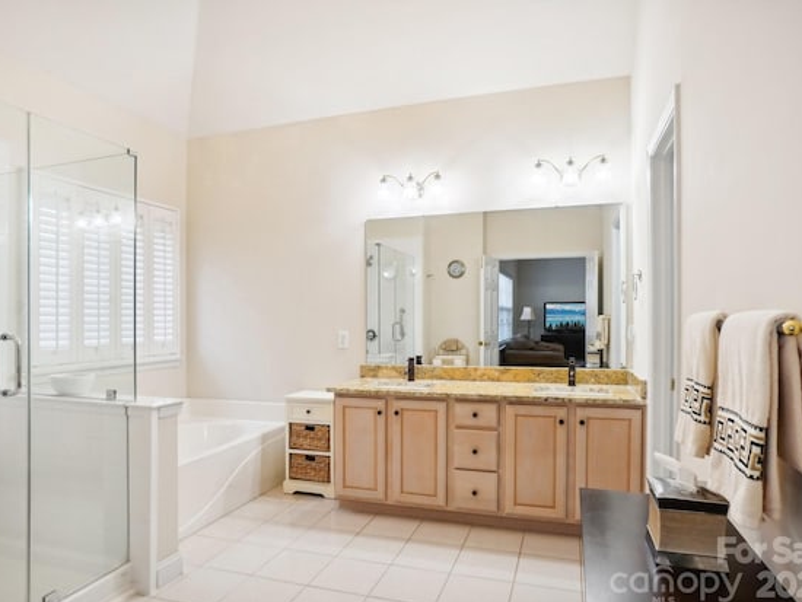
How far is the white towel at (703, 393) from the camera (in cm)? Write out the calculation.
Edges: (705, 312), (688, 457)
Actual size: about 36.8 cm
Size in the image = sqrt((705 - 688)^2 + (457 - 312)^2) = 146 px
Focal length: about 500 px
Depth = focal length * actual size / size in the image = 500 * 36.8 / 146 = 126.0 cm
